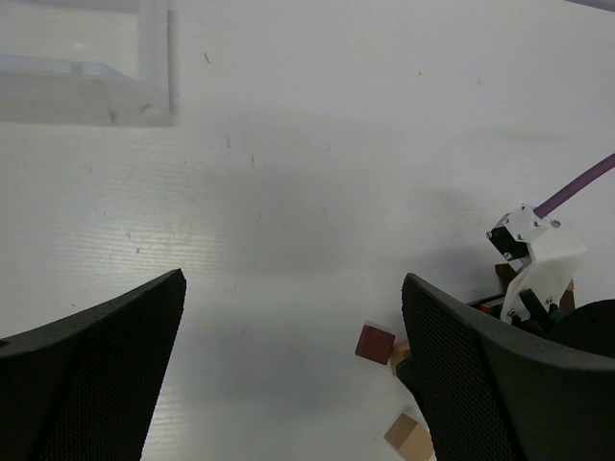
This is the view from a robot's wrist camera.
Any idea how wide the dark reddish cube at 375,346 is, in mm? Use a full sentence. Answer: In reality, the dark reddish cube at 375,346 is 32 millimetres wide.
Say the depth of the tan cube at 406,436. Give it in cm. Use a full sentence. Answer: Seen from the camera, the tan cube at 406,436 lies at a depth of 33.5 centimetres.
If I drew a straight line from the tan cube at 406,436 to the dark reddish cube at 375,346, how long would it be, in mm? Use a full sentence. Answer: distance from the tan cube at 406,436 to the dark reddish cube at 375,346 is roughly 82 millimetres
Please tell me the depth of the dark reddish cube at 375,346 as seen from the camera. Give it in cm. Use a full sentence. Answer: Relative to the camera, the dark reddish cube at 375,346 sits at a depth of 35.4 centimetres.
